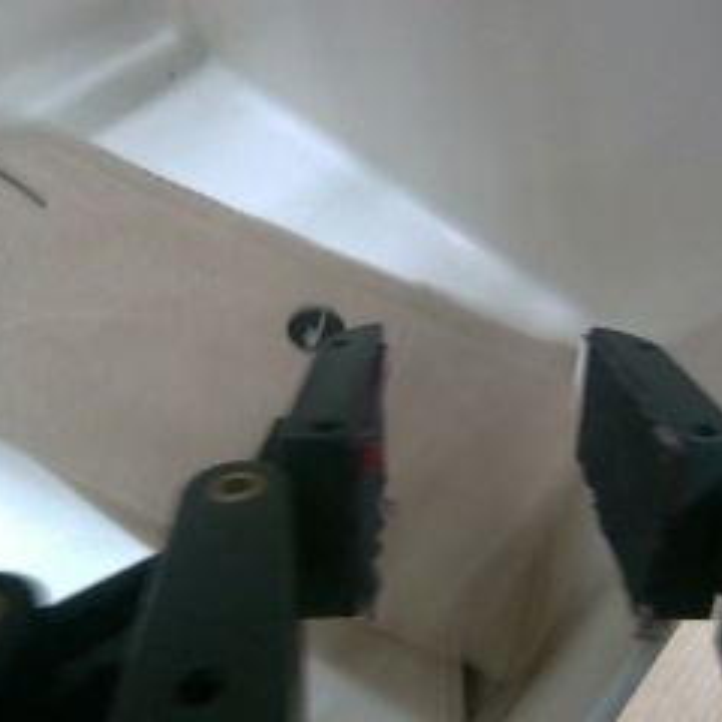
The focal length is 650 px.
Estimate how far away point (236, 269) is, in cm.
20.0
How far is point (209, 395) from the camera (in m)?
0.179
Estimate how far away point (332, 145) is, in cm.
23.5
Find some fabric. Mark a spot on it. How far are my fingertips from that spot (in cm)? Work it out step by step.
Where the fingertips would meet: at (483, 398), depth ~ 11.2 cm
Fabric: at (28, 284), depth ~ 18.9 cm
Ahead = object depth - fingertip depth = 18.9 - 11.2 = 7.7 cm
Right of the fingertips ~ -12.5 cm
Down from the fingertips ~ -2.9 cm
Distance = sqrt(ahead**2 + right**2 + down**2) = sqrt(7.7**2 + (-12.5)**2 + (-2.9)**2) = 15.0 cm
